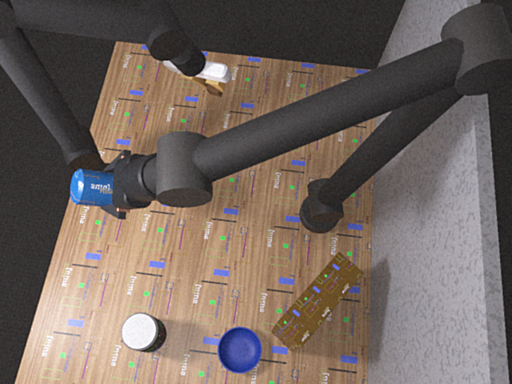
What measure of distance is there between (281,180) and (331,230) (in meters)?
0.177

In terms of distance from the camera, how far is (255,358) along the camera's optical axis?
969 millimetres

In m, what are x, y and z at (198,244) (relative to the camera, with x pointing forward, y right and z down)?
(1.073, -0.138, 0.125)

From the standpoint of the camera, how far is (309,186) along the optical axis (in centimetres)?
100.8

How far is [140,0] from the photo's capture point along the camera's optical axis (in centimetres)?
225.4

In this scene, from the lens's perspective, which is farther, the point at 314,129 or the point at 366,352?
the point at 366,352

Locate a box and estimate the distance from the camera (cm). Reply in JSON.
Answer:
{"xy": [317, 302], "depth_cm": 83.3}

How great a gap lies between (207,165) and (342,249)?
0.596 metres

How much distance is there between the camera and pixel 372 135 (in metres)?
0.747

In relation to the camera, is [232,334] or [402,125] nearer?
[402,125]

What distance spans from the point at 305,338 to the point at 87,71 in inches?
69.16

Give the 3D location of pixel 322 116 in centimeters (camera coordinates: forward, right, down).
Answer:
(54.8, 8.0, -9.2)

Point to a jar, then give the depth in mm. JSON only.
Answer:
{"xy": [92, 188], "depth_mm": 817}

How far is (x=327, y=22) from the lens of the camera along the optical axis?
7.288ft

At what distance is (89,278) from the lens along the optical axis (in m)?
1.039

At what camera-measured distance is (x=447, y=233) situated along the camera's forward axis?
638 millimetres

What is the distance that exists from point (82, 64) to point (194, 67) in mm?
1496

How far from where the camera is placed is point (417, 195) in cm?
79.0

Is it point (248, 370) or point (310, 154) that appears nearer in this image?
point (248, 370)
